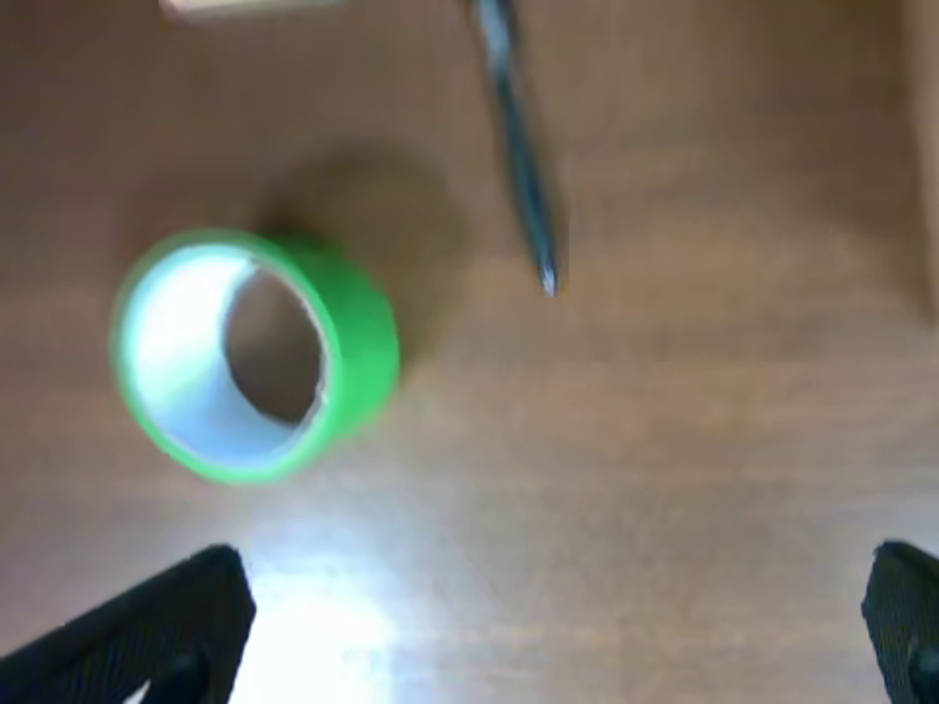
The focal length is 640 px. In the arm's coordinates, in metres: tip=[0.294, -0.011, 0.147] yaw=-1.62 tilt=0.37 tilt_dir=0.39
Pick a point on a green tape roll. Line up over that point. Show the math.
Green tape roll: at (255, 352)
Going straight down, the gripper lands at: (629, 388)
Gap right in the image ≈ -0.163 m
Gap up in the image ≈ 0.010 m
Image right, in the arm's axes = (cos(yaw), sin(yaw)) = (cos(-1.62), sin(-1.62)) = (-0.049, -0.999)
Image up, in the arm's axes = (-sin(yaw), cos(yaw)) = (0.999, -0.049)
Move = gap right × image right + gap up × image up = -0.163 × (-0.049, -0.999) + 0.010 × (0.999, -0.049) = (0.018, 0.162) m
New position = tip + move = (0.294, -0.011) + (0.018, 0.162) = (0.312, 0.151) m
Distance to move = √(0.018² + 0.162²) = 0.163 m
Lined up before moving (within 0.02 m)? 0.163 ≥ 0.02, so no
